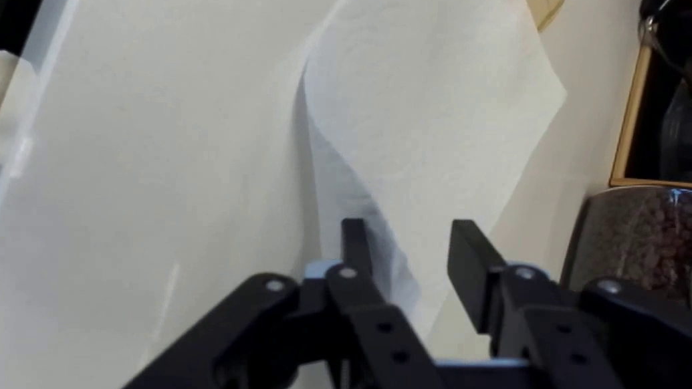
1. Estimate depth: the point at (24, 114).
Looks like 13.4 cm.
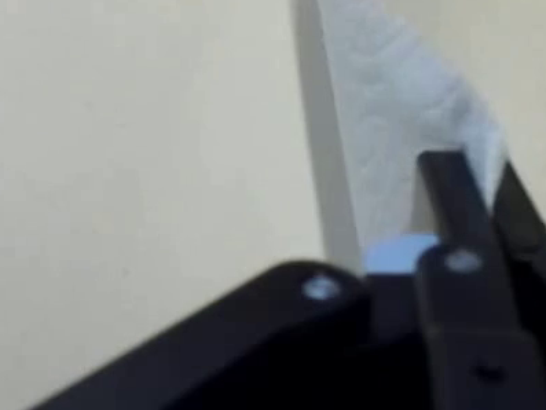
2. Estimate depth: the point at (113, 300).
Looks like 21.5 cm.
